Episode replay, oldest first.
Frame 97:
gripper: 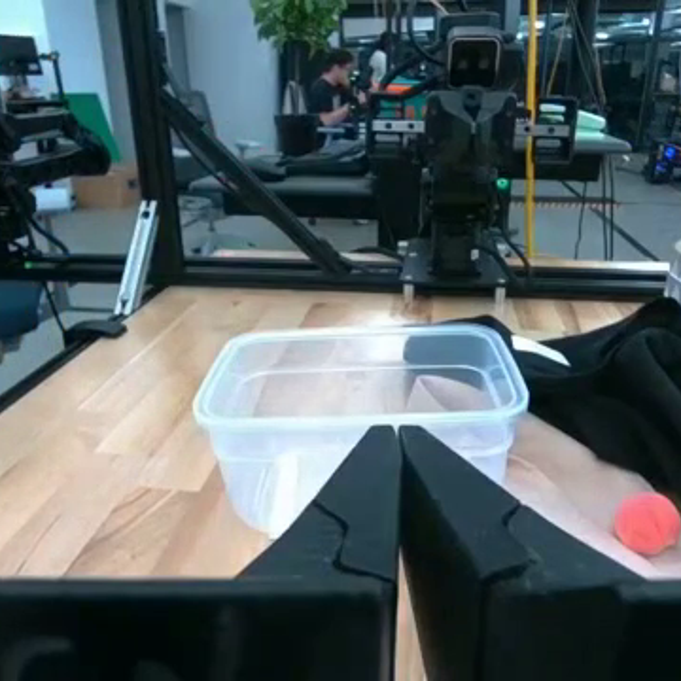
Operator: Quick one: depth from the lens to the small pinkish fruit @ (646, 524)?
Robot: Roughly 33.4 cm from the viewpoint.
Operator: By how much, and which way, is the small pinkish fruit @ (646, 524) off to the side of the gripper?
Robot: It comes to 15.2 cm to the right.
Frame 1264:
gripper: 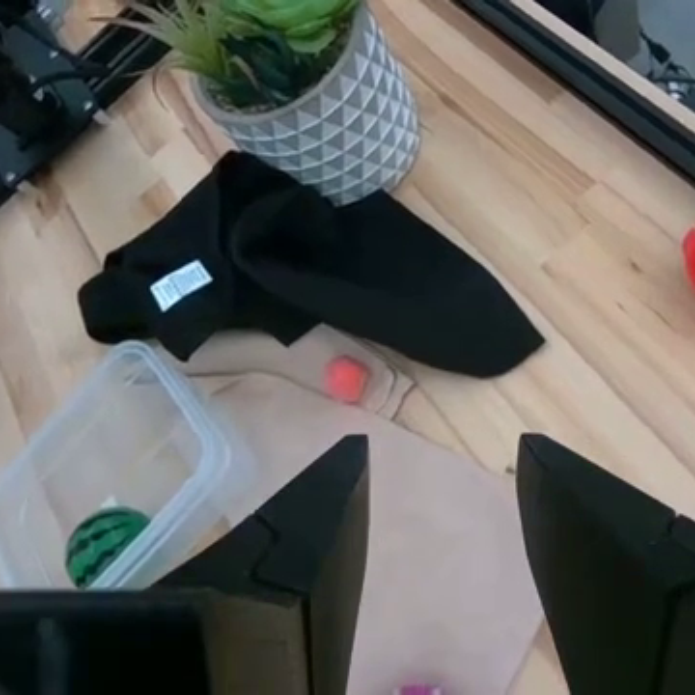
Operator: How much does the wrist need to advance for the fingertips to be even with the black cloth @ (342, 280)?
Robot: 33.1 cm.
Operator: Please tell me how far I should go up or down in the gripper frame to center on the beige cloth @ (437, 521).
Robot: About 18.8 cm down.
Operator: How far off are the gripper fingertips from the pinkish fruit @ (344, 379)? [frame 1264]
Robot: Roughly 33.6 cm.
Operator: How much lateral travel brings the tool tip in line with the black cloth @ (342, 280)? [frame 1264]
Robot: Around 4.7 cm to the left.
